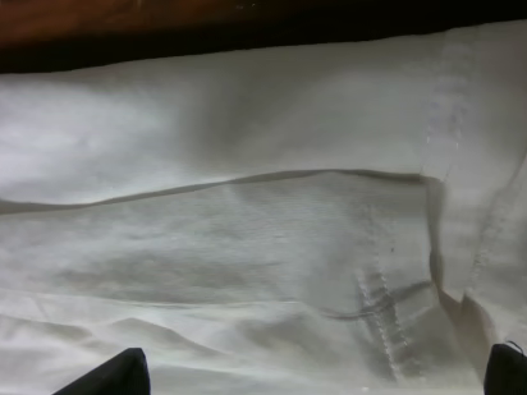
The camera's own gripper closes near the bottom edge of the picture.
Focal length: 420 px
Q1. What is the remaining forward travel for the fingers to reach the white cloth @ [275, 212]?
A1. 1.1 in

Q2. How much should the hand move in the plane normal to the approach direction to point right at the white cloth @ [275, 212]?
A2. left: 0.4 in, up: 1.2 in

